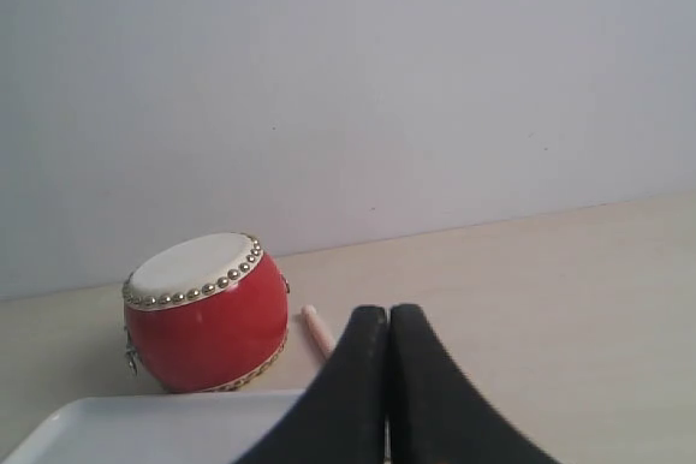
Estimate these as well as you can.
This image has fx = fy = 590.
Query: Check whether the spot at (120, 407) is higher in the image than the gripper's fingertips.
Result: no
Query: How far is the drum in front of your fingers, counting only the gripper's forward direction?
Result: approximately 327 mm
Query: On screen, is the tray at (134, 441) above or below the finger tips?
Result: below
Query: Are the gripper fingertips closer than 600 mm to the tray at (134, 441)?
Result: yes
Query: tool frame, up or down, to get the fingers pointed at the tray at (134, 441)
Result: down
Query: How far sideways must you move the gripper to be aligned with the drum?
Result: left 145 mm
